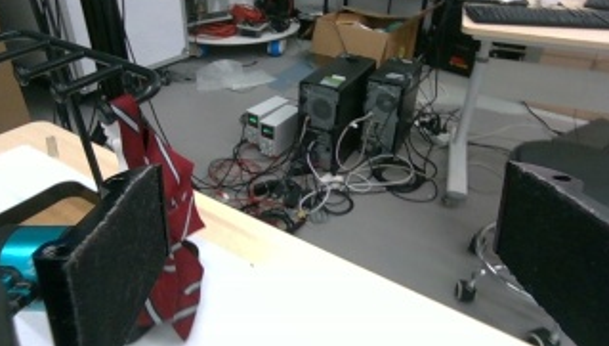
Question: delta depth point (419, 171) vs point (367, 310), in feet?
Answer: 4.5 feet

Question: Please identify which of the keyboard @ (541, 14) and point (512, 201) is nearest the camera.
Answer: point (512, 201)

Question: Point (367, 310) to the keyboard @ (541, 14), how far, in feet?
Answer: 4.1 feet

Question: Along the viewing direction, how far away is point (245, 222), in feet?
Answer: 1.5 feet

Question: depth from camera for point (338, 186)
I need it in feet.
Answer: 5.3 feet

